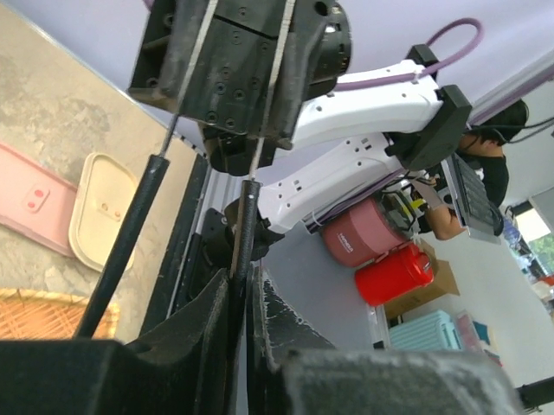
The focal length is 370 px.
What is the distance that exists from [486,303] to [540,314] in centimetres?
29.4

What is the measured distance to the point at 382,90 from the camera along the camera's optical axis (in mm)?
381

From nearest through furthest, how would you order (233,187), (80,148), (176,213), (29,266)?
(29,266) → (80,148) → (176,213) → (233,187)

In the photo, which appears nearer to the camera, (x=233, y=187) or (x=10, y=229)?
(x=10, y=229)

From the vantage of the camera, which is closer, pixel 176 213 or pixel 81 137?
pixel 81 137

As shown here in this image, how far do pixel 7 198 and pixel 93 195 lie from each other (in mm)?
99

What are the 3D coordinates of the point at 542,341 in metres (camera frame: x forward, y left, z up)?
(2.247, -1.585, -0.805)

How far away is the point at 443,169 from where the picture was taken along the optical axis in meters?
0.780

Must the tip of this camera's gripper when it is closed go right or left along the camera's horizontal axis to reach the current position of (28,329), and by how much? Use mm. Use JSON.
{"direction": "left", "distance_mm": 234}

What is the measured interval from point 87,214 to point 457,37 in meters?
0.676

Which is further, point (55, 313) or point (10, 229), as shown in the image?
point (10, 229)

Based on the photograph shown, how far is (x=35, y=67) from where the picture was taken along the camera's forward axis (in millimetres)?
565

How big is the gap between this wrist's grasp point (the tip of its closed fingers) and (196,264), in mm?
456

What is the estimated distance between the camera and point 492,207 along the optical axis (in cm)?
94.8

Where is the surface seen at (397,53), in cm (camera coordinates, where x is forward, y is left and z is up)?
(68.9, -22.1, 28.4)

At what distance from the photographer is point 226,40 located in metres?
0.175

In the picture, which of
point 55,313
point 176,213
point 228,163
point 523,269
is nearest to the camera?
point 228,163

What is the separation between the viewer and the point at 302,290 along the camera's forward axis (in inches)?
30.61

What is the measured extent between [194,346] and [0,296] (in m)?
0.369

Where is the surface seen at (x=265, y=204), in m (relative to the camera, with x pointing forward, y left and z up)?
(0.531, 0.017, 0.004)

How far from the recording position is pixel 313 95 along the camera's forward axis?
0.312 m

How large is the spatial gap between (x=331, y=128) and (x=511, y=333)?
2.592 meters

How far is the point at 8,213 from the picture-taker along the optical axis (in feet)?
1.360

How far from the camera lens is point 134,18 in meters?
0.653

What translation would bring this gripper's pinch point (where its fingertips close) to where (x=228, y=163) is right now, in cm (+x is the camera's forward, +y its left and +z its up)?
(15.3, 2.6, 6.1)

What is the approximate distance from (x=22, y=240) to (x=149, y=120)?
1.175 feet

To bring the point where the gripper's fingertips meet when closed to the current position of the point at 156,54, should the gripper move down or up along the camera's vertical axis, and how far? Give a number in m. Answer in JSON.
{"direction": "up", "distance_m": 0.094}
